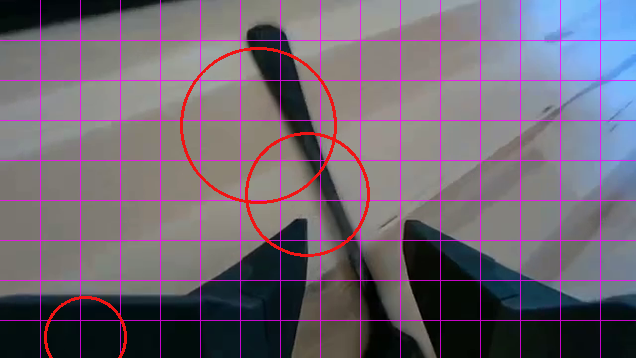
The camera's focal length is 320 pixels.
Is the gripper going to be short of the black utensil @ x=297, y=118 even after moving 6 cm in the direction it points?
Nope
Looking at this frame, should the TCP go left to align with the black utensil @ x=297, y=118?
Yep
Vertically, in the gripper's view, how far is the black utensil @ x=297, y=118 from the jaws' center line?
3.4 cm up
